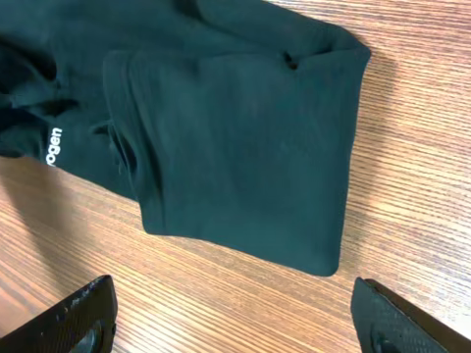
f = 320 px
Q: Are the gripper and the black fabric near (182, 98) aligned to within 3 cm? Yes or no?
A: no
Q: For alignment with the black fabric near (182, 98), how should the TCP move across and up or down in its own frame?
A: left: 4.3 cm, then up: 2.7 cm
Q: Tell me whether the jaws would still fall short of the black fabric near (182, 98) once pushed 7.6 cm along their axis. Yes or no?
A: yes
